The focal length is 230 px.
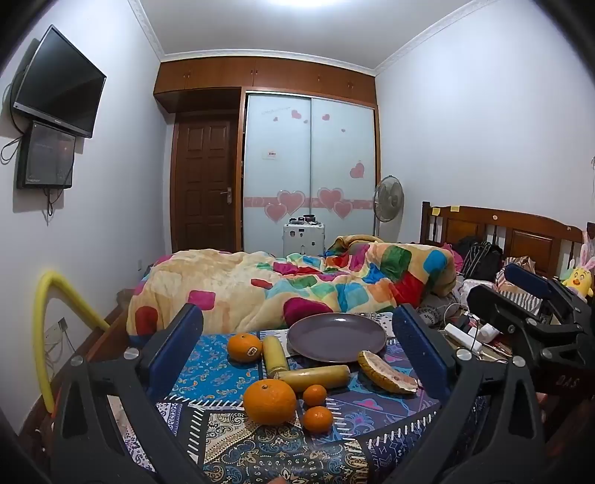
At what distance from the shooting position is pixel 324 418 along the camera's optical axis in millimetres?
207

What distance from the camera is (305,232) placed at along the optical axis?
78.25 inches

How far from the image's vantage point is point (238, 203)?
7.082 feet

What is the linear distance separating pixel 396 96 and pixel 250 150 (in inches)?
65.43

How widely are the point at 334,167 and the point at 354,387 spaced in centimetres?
229.2

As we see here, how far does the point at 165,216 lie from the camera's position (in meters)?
2.576

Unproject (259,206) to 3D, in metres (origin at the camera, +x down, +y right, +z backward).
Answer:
(-0.341, -0.386, -2.257)

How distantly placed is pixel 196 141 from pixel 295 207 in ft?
5.185

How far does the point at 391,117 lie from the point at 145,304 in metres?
2.624

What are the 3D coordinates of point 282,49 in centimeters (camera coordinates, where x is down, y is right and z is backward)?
(-210.1, -17.9, -186.7)

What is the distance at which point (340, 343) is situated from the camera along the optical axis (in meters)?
0.415

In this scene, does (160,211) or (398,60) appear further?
(160,211)

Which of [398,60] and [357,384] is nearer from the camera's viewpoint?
[357,384]

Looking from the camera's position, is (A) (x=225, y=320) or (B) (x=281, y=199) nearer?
(A) (x=225, y=320)

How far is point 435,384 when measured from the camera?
6.1 cm

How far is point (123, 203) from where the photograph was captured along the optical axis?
4.975ft

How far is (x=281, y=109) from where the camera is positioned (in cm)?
213.0

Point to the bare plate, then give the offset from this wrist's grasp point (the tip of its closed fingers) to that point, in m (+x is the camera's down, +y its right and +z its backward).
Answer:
(336, 336), offset (0.166, 0.080, -0.311)
